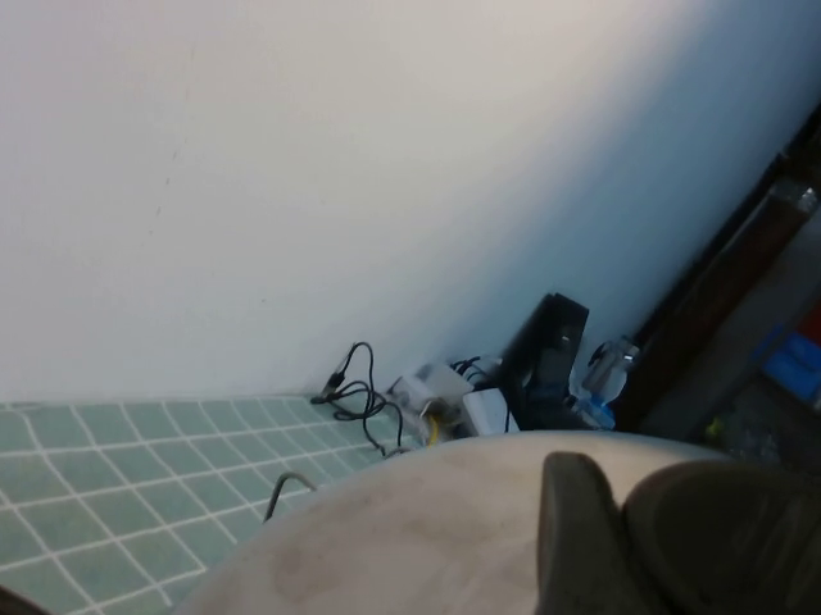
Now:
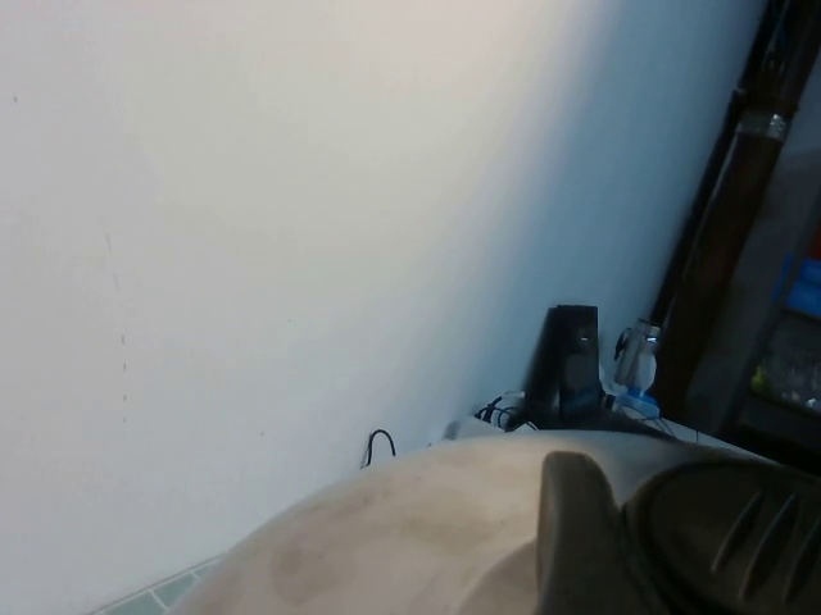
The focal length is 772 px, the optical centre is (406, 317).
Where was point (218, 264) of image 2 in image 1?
[279, 119]
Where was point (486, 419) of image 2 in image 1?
[460, 372]
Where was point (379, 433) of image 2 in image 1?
[362, 345]
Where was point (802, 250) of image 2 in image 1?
[793, 323]
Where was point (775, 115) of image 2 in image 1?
[809, 189]
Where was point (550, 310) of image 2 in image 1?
[547, 297]
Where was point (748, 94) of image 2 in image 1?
[792, 160]
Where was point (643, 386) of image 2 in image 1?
[607, 397]
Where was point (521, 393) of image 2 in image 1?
[498, 360]
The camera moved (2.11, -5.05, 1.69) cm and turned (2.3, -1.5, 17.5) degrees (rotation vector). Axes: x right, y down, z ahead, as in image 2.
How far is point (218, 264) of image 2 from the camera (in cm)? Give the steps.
Match in image 1: (279, 119)
Lens distortion: small
With the camera's turn undone = (279, 119) rotated by (-2.3, 1.5, -17.5) degrees = (252, 196)
Parallax in y = 196 − 264 = -68 px
Pixels from centre = 196 − 317 = -121 px
Depth = (focal length × move down − pixels from centre × move ahead) / parallax = (772 × (-5.05) − (-121) × 1.69) / (-68) = (-3898.6 − (-204.49)) / (-68) = -3694.11 / (-68) = 54.3 cm
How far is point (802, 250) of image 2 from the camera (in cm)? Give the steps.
Match in image 1: (793, 323)
Lens distortion: small
With the camera's turn undone = (793, 323) rotated by (-2.3, 1.5, -17.5) degrees = (806, 233)
Parallax in y = 233 − 250 = -17 px
Pixels from centre = 233 − 317 = -84 px
Depth = (focal length × move down − pixels from centre × move ahead) / parallax = (772 × (-5.05) − (-84) × 1.69) / (-17) = (-3898.6 − (-141.96)) / (-17) = -3756.64 / (-17) = 221.0 cm
